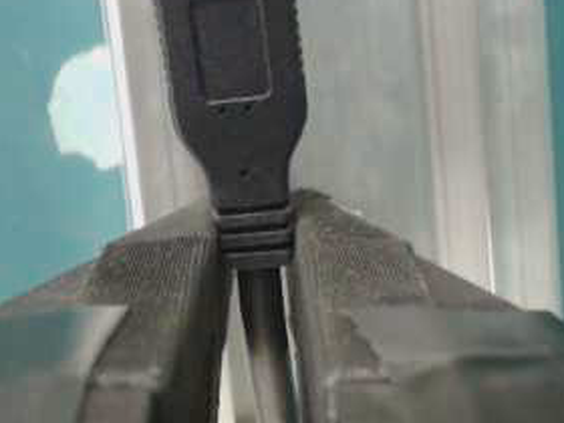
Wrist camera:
Of the two, the point at x=190, y=27 and the point at x=552, y=1, which is closest to the camera?
=> The point at x=190, y=27
How far is the point at x=272, y=218 from where the picture was taken (centimeters)?
=> About 15.5 centimetres
Which of the point at x=89, y=31 and the point at x=266, y=285 is at the front, depth-wise?
=> The point at x=266, y=285
